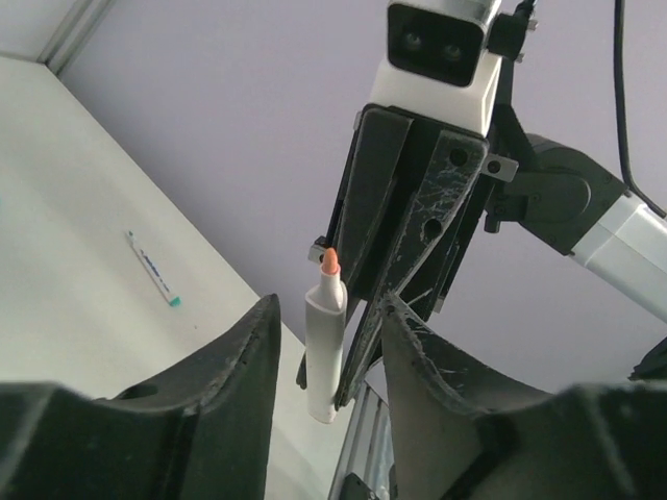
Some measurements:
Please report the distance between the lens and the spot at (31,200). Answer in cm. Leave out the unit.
47.1

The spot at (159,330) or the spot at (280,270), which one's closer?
spot at (159,330)

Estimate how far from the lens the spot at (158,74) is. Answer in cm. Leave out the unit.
70.4

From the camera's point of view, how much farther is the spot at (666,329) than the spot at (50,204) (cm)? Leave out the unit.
17.3

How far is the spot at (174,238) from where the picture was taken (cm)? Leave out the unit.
62.5

